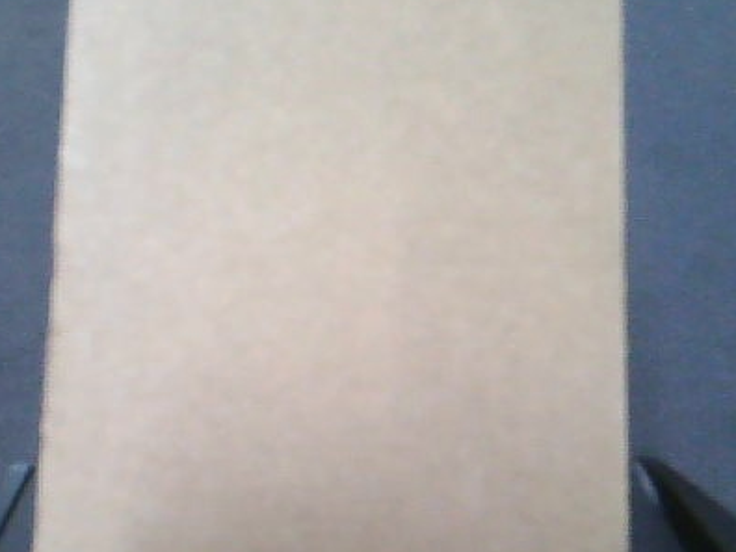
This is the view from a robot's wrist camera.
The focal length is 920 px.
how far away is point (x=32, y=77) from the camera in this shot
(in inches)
27.6

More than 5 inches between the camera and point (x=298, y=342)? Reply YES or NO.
NO

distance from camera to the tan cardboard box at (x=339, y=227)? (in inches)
3.4

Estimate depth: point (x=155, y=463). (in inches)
3.2

